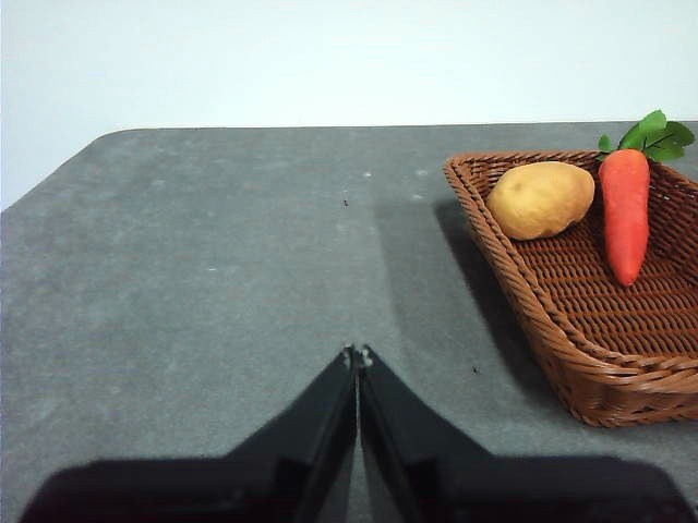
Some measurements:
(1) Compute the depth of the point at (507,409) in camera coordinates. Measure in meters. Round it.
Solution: Roughly 0.28m from the viewpoint.
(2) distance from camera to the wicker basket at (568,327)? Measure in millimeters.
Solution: Depth: 248mm.
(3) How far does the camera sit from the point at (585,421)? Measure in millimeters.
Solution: The point at (585,421) sits about 267mm away.
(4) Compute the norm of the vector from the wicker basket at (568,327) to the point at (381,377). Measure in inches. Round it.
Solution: It comes to 7in.
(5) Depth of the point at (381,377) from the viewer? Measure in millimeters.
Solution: 109mm, roughly.
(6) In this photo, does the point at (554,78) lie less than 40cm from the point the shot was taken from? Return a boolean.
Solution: False
